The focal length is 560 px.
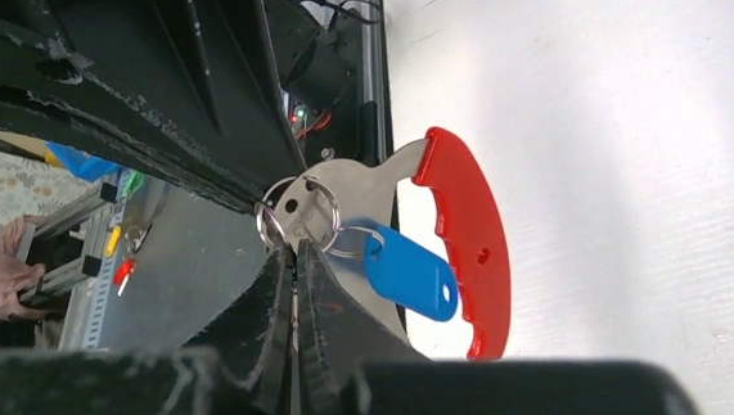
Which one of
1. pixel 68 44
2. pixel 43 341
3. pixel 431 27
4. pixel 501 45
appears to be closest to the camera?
pixel 68 44

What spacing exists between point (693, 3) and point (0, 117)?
0.415 m

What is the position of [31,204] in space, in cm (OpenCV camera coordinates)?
(-150.6, -0.9, 232.7)

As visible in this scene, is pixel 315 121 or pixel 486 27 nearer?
pixel 486 27

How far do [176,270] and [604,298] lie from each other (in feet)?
1.583

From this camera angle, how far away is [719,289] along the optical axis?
1.046ft

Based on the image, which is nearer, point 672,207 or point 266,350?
point 266,350

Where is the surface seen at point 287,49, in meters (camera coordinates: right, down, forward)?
(-0.078, -0.153, 0.525)

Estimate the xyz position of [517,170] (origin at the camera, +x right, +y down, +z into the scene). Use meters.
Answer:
(0.108, -0.028, 0.420)

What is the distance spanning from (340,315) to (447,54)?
17.67 inches

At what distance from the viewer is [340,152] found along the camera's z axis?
0.541 meters

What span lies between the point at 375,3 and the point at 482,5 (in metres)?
0.141

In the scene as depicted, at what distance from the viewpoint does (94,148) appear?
136mm

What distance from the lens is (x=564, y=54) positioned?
1.415 feet

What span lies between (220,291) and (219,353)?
539 mm

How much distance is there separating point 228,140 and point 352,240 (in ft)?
0.158

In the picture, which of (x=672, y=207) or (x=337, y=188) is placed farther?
(x=672, y=207)

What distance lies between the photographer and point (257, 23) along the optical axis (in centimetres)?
15.3

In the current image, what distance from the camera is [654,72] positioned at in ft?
1.259

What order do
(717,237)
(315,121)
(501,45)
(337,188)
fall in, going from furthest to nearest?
(315,121), (501,45), (717,237), (337,188)

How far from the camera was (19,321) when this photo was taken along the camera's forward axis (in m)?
0.966

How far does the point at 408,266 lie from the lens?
0.182 metres

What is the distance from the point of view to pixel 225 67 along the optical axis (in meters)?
0.152
